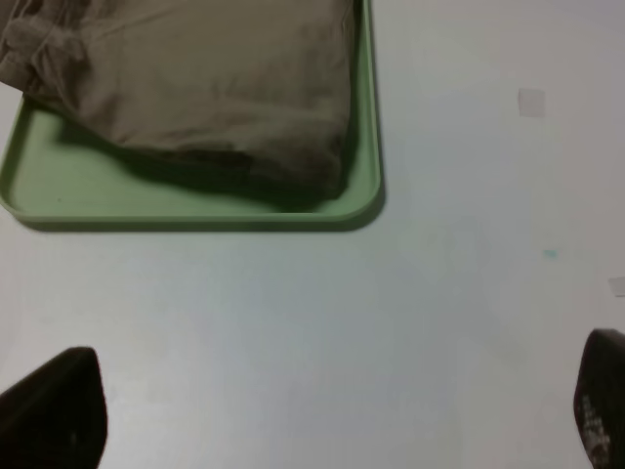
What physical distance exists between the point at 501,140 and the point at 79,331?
0.322 m

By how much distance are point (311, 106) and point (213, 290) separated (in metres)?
0.139

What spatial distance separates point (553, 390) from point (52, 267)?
32.0cm

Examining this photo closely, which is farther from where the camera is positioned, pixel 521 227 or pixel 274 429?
pixel 521 227

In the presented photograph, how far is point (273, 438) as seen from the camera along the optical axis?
337 mm

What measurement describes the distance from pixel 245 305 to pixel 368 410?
9.9 cm

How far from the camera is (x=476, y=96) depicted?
46.7 centimetres

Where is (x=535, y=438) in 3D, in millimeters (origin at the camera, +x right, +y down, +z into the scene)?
(126, 117, 338)

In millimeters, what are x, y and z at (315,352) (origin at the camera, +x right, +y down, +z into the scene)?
(2, 73, 362)

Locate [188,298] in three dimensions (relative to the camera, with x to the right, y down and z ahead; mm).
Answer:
(-78, 43, 379)

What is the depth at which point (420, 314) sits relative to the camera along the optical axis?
37.5cm

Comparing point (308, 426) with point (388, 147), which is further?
point (388, 147)

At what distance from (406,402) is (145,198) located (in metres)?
0.221

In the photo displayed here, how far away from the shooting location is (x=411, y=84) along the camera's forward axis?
1.553ft

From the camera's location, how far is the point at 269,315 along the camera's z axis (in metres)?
0.374

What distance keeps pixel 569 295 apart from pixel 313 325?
0.165 m

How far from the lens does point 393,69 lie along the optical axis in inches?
18.93

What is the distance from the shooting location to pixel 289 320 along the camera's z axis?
0.372 metres

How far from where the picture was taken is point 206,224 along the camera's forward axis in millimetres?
406

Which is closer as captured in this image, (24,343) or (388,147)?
(24,343)

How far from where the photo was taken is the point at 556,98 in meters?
0.467
